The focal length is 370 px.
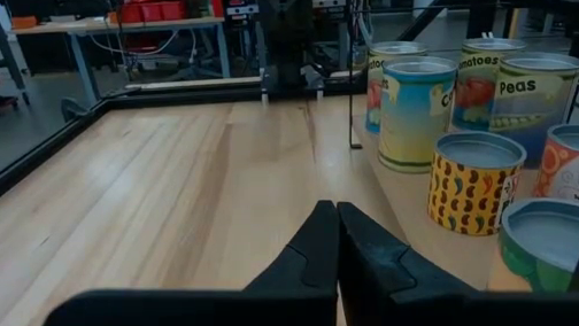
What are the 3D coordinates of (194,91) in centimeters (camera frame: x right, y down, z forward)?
(-20.4, -15.5, 81.4)

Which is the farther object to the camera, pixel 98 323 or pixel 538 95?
pixel 538 95

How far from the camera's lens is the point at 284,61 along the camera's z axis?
71.2 centimetres

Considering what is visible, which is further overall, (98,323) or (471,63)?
(471,63)

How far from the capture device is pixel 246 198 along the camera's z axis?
42.8cm

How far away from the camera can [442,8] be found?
61.3 cm

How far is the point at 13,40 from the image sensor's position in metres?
4.44

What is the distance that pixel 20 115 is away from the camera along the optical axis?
153.17 inches

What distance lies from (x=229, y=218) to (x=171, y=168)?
0.16m

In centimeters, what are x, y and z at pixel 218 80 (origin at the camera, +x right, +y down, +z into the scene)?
(-16.2, -19.0, 86.6)

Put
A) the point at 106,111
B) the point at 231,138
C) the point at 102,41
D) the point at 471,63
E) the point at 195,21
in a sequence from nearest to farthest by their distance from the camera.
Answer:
the point at 471,63, the point at 231,138, the point at 106,111, the point at 195,21, the point at 102,41

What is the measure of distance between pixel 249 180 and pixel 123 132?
314mm

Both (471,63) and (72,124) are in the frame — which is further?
(72,124)

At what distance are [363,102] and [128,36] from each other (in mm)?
3491

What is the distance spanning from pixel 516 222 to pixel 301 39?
0.55 meters

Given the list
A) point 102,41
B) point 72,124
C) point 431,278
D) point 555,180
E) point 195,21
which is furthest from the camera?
point 102,41

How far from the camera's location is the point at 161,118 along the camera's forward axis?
0.70 m

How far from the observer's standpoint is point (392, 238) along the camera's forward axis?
0.262 ft

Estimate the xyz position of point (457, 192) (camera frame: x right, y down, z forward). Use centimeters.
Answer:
(12.5, 2.2, 27.0)

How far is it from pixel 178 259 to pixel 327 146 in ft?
0.90

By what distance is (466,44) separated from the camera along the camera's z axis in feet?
1.36

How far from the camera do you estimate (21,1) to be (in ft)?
12.12

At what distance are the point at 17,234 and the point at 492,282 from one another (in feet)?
1.44
